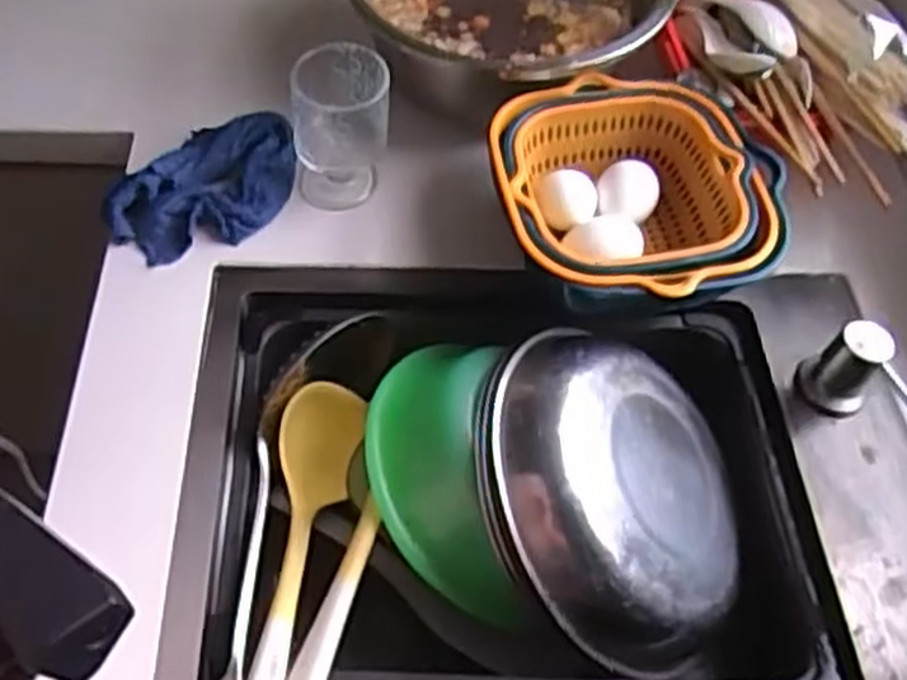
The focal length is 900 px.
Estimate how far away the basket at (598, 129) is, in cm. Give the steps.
Endpoints: (494, 185), (785, 185)
Real span ~ 20.2 cm
Span in pixels = 785 - 494 = 291 px
Depth = focal length * real span / span in pixels = 900 * 20.2 / 291 = 62.5 cm
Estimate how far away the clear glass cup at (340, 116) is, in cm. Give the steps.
Endpoints: (338, 41), (338, 211)
Real span ~ 12.7 cm
Span in pixels = 211 - 41 = 170 px
Depth = focal length * real span / span in pixels = 900 * 12.7 / 170 = 67.2 cm
